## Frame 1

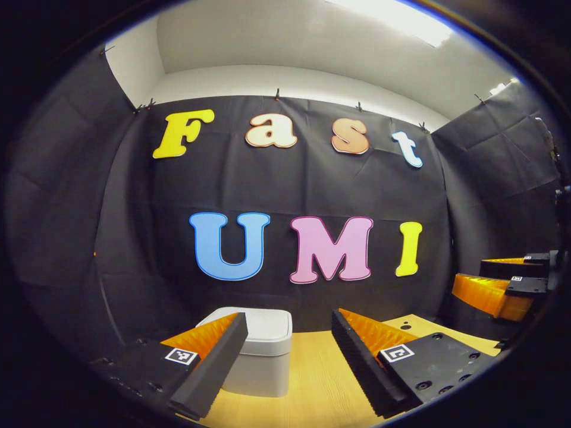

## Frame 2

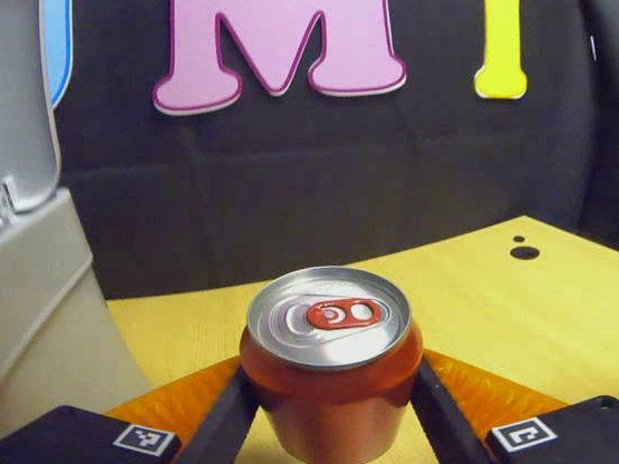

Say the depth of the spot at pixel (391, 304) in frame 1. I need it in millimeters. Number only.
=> 761
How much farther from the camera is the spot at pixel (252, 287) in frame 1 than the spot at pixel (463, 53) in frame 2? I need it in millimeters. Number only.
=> 245
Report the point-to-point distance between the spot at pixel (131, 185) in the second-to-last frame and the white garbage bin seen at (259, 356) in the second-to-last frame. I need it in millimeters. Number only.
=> 899
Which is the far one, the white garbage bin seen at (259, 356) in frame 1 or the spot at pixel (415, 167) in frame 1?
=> spot at pixel (415, 167) in frame 1
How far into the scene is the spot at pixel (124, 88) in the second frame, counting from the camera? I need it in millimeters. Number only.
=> 373
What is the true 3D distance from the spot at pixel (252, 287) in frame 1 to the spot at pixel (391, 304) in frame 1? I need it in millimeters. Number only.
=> 706
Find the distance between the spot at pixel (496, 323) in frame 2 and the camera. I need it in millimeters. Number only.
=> 425
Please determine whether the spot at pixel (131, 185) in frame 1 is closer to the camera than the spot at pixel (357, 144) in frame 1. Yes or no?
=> yes
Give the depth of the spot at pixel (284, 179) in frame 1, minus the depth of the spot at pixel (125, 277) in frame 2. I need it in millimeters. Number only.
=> 265
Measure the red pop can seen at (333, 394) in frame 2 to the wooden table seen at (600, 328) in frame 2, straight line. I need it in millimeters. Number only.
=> 472
